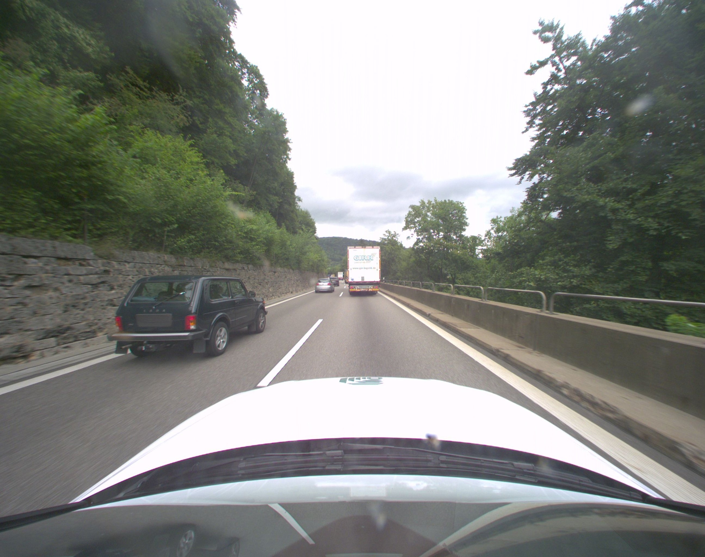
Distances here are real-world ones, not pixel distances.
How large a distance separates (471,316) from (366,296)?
543 inches

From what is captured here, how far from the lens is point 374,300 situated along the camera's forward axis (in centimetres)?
1701

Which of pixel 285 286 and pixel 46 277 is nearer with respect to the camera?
pixel 46 277

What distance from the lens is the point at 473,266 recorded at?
95.9ft

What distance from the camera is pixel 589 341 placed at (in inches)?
151

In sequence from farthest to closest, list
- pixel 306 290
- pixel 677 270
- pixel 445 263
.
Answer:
pixel 306 290
pixel 445 263
pixel 677 270

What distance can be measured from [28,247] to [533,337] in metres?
9.97

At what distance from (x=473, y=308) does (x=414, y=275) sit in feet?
105

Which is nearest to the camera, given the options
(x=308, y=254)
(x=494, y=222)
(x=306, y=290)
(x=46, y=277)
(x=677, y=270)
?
(x=46, y=277)

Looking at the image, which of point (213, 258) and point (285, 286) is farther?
point (285, 286)

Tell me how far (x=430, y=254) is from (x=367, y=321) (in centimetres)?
2571

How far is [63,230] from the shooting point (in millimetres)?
5998

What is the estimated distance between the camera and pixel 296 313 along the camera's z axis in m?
11.4

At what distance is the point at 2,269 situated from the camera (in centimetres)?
470

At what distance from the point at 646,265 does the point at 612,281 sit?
1.22m

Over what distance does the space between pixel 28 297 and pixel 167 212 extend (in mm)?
5194

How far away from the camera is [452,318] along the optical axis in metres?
8.69

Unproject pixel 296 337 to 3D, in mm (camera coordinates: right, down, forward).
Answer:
(-1562, 1524, 6742)

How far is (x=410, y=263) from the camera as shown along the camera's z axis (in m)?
38.3

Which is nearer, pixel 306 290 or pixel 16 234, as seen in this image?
pixel 16 234

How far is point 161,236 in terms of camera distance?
9102 millimetres

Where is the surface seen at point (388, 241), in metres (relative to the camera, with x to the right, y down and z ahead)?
(6.72, -7.58, 57.29)

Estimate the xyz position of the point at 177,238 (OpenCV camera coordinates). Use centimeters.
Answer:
(-680, -144, 997)
